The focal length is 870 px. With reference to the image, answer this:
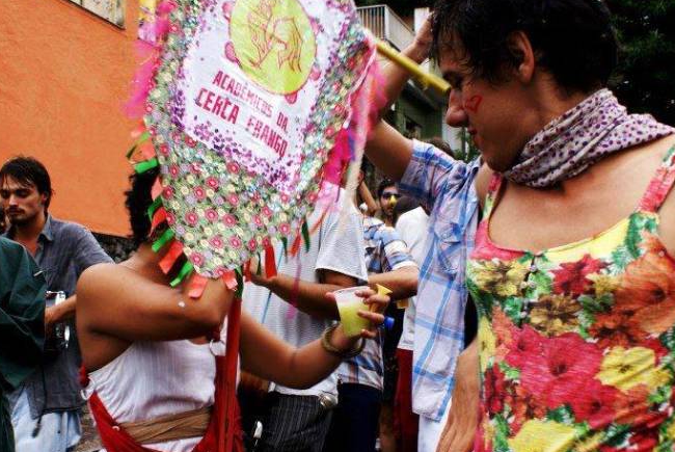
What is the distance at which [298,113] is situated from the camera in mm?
2194

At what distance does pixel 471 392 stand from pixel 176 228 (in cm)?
78

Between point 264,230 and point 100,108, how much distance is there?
542 inches

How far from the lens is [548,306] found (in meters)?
1.54

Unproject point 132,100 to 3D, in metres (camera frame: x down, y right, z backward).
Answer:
(-0.30, -0.49, -2.10)

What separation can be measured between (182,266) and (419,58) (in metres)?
0.90

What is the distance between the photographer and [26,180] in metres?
4.62

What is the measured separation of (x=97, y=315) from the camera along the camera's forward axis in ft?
7.81

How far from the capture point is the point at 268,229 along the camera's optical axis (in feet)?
7.12

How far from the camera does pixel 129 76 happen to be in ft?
51.6

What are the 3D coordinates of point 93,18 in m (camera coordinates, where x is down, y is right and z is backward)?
(-3.56, -4.18, -15.03)

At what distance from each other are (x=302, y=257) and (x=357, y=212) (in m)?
0.33

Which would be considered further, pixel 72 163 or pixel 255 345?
pixel 72 163

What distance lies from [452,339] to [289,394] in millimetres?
1054

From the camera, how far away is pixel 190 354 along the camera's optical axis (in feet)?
8.09

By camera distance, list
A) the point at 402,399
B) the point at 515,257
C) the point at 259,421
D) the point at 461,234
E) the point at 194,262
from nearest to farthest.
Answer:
the point at 515,257 < the point at 194,262 < the point at 461,234 < the point at 259,421 < the point at 402,399

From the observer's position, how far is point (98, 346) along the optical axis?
2400mm

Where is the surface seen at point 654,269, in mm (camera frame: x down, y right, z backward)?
(72, 518, -1444)

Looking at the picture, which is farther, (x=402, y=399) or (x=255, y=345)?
(x=402, y=399)

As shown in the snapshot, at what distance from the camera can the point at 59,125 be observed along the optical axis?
1414cm

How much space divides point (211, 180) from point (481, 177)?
68 cm

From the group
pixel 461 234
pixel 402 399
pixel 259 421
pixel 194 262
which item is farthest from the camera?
pixel 402 399

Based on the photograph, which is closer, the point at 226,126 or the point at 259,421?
the point at 226,126
